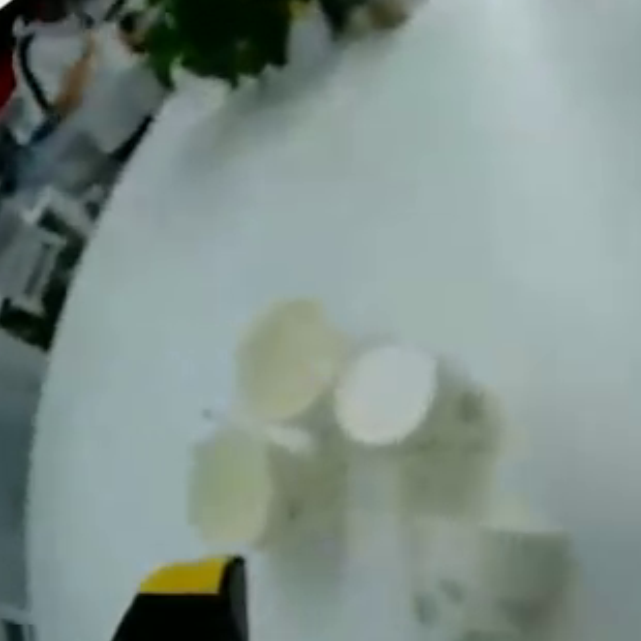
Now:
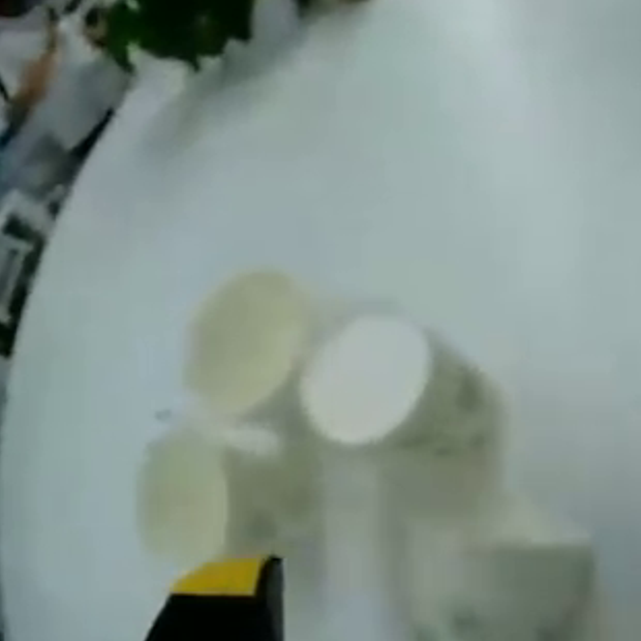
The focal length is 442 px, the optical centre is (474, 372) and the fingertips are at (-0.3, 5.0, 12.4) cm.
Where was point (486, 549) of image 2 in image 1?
[474, 536]
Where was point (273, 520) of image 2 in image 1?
[305, 506]
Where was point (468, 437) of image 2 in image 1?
[466, 443]
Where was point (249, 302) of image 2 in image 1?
[289, 327]
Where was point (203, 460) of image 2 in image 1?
[251, 454]
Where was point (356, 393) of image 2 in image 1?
[377, 407]
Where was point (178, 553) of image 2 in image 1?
[223, 535]
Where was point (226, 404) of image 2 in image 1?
[270, 409]
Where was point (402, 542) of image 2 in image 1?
[409, 527]
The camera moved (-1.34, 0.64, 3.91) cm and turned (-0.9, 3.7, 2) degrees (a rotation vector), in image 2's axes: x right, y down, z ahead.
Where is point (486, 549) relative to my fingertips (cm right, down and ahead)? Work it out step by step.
In image 1: (474, 536)
Lens distortion: small
Without the rotation = (474, 536) rotated by (0.9, -3.7, -2) degrees = (451, 529)
Disparity in x = 451 - 486 = -35 px
Pixels from centre = 451 - 474 = -23 px
Depth = (focal length * move right - pixels from centre * move ahead) / disparity = (442 * (-1.34) - (-23) * 3.91) / (-35) = (-592.28 - (-89.93)) / (-35) = -502.35 / (-35) = 14.4 cm
Right of the camera: about 0.4 cm
Down from the camera: about 6.1 cm
From the fingertips = (right, down, depth) - fingertips = (0.4, 6.1, 14.4) - (-0.3, 5.0, 12.4) = (0.7, 1.1, 2.0) cm
Is that point where the fingertips would close? no
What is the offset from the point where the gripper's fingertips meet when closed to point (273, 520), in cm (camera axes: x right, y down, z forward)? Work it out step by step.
In image 1: (305, 506)
Lens distortion: too large to triangulate
Depth by eye: about 17.1 cm
Right of the camera: about -8.8 cm
Down from the camera: about 6.5 cm
From the fingertips = (right, down, depth) - fingertips = (-8.8, 6.5, 17.1) - (-0.3, 5.0, 12.4) = (-8.5, 1.5, 4.7) cm
Is that point where the fingertips would close? no
